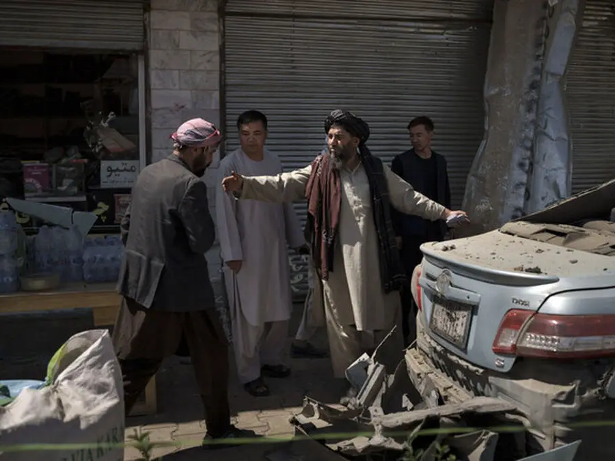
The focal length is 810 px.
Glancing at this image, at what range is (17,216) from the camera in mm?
6928

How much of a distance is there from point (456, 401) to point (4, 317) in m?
5.09

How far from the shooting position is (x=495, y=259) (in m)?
3.69

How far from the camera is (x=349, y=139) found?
5.15 meters

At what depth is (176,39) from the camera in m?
7.09

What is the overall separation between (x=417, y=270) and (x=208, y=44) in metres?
3.64

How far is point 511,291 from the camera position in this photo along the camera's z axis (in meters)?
3.36

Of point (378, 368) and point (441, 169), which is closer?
point (378, 368)

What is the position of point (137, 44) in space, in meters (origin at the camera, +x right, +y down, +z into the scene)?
(-1.48, -1.62, 7.12)

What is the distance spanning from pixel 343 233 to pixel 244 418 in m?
1.32

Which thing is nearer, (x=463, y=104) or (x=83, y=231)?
(x=83, y=231)

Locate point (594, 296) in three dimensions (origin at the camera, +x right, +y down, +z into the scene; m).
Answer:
(1.14, 0.26, 3.16)

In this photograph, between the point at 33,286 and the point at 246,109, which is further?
the point at 246,109

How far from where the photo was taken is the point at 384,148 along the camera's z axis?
26.2 ft

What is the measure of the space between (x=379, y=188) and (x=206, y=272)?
1329mm

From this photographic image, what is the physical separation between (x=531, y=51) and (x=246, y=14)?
8.38 ft

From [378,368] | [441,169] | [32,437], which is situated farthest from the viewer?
[441,169]

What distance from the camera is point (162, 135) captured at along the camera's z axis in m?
7.11

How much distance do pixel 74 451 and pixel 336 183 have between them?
2578 millimetres

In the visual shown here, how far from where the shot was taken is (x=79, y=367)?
10.9 ft

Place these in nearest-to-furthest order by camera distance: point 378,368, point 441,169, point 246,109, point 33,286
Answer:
1. point 378,368
2. point 33,286
3. point 441,169
4. point 246,109

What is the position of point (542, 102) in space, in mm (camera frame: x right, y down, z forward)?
(2031, -1112, 6920)

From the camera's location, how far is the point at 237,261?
5463mm
